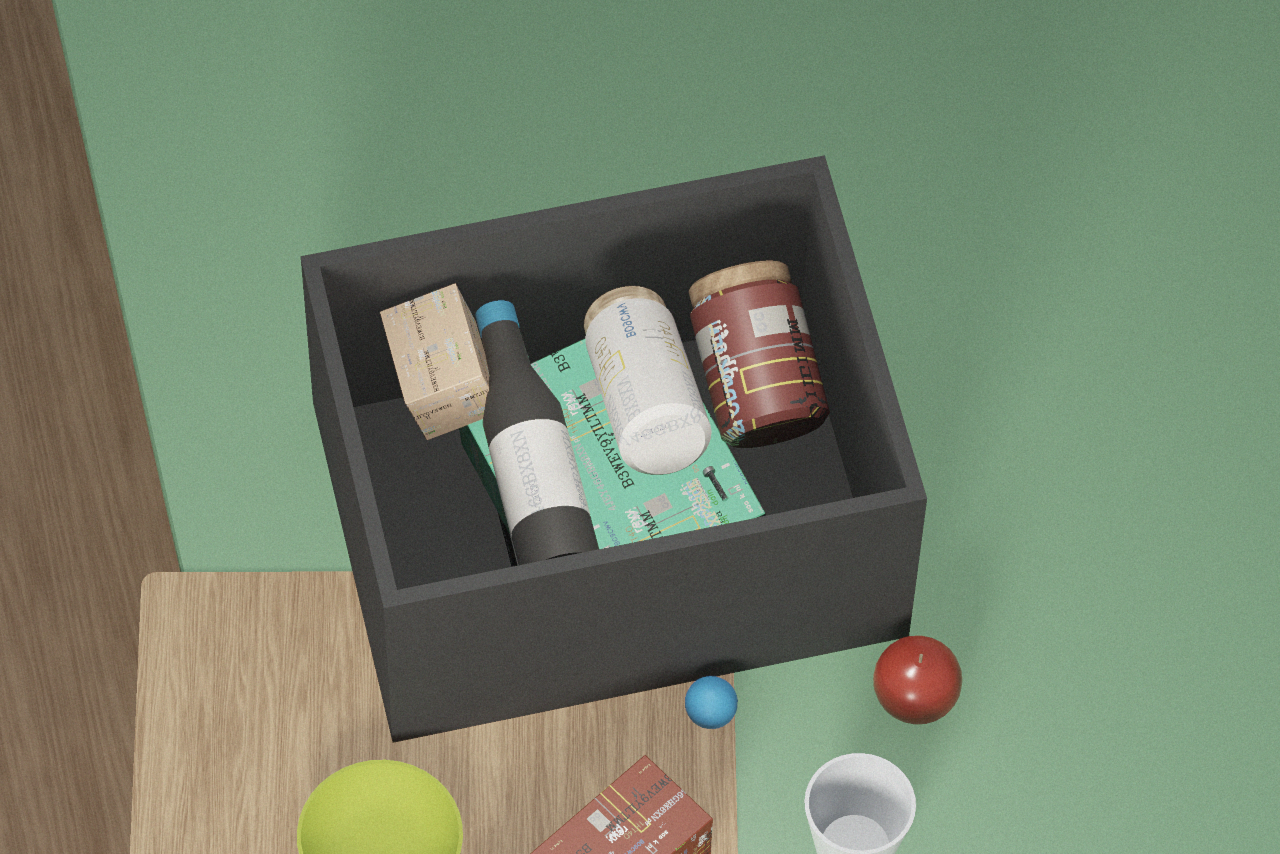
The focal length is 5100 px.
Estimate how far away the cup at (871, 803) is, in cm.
375.5
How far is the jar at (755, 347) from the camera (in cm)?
380.4
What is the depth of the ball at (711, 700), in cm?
382.5
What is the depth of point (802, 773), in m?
3.811
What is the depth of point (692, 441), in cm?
370.5
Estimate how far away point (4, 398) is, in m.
4.702
